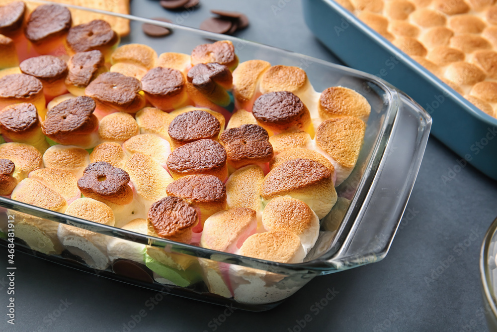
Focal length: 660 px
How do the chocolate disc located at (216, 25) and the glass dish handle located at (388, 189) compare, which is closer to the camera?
The closer one is the glass dish handle.
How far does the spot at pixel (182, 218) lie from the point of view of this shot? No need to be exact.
Its depth is about 32 cm.
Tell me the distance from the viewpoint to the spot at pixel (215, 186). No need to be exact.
About 33 cm from the camera.
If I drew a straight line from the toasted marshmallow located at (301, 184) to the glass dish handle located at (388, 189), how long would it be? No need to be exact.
Just about 5 cm.
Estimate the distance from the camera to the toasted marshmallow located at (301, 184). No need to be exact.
Its depth is about 34 cm.
